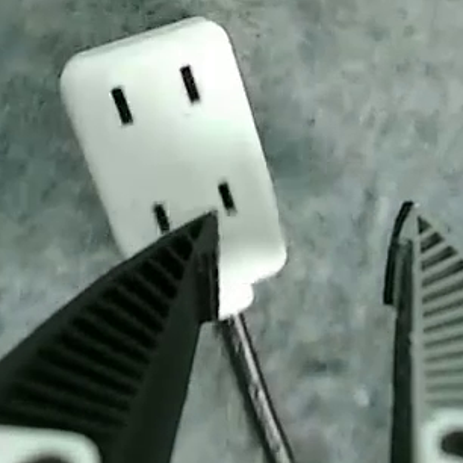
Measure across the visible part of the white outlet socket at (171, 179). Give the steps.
Real size ≈ 3.1 cm
Edges: (101, 201), (262, 151)
Size in pixels = √((262 − 101)² + (201 − 151)²) = 169 px
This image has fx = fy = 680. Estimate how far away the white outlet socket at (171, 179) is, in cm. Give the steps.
Depth = focal length × real size / size in pixels = 680 × 3.1 / 169 = 12.5 cm
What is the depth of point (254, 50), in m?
0.139
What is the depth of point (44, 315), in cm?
13.8
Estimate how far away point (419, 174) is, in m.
0.144
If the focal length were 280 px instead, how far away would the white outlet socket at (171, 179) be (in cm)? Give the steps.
Depth = focal length × real size / size in pixels = 280 × 3.1 / 169 = 5.1 cm
